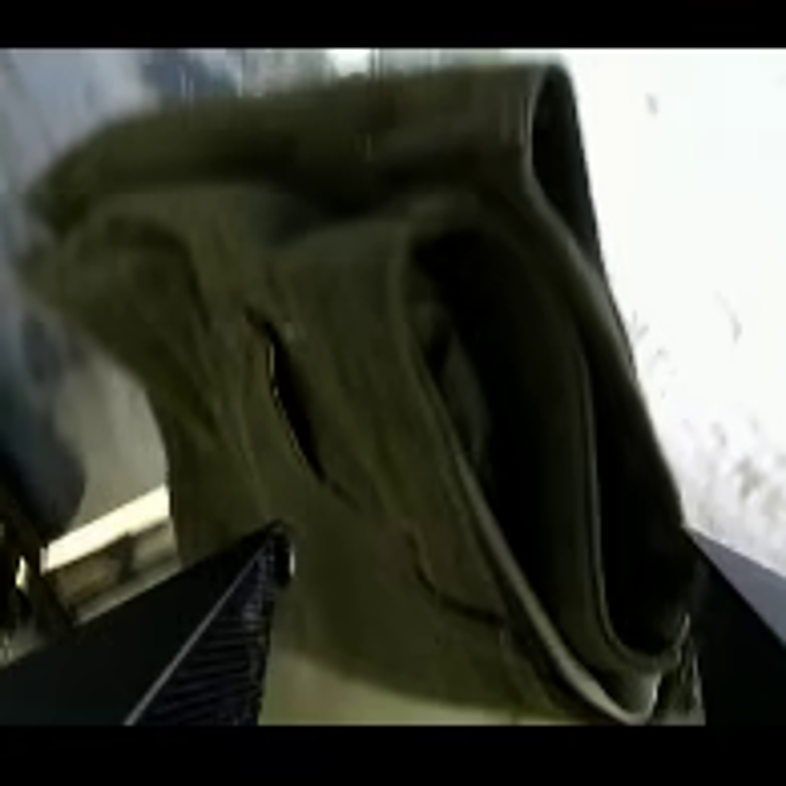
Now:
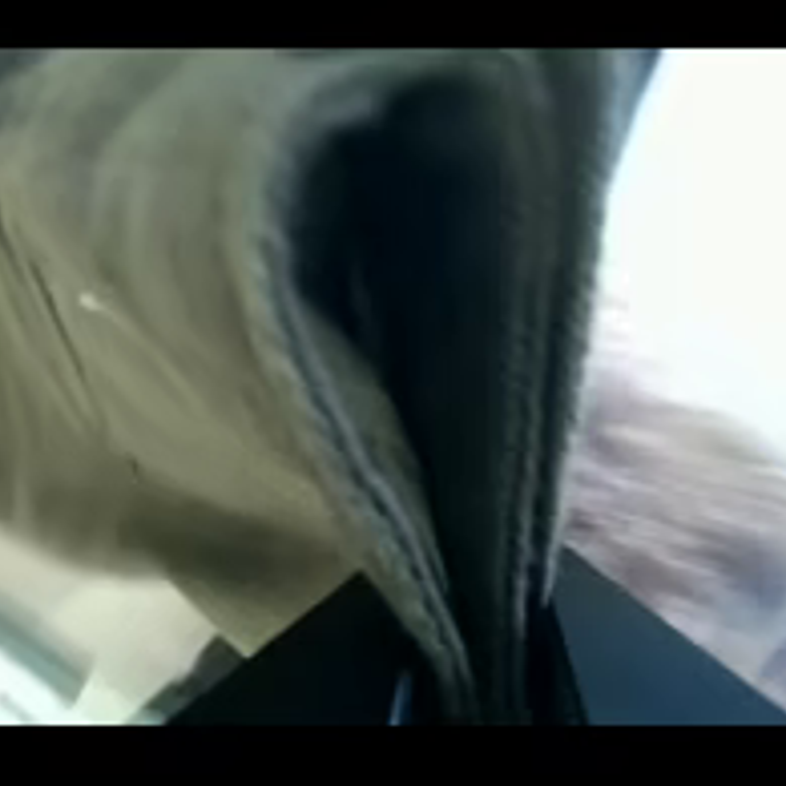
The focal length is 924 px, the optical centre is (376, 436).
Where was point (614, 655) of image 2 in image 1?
on the gripper
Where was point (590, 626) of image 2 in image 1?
on the gripper
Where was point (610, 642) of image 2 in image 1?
on the gripper
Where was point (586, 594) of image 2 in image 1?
on the gripper
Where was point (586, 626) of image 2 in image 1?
on the gripper
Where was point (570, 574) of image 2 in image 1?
on the gripper
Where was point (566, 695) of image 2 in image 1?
on the gripper
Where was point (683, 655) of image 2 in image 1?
on the gripper
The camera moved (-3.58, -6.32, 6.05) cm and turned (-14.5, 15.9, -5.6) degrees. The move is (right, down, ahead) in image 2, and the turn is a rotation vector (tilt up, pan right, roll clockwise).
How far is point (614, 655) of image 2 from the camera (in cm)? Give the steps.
Same point in image 1: it moves with the camera, so can't triangulate
Depth ≈ 11.4 cm
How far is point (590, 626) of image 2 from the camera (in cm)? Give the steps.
Same point in image 1: it moves with the camera, so can't triangulate
Depth ≈ 12.3 cm
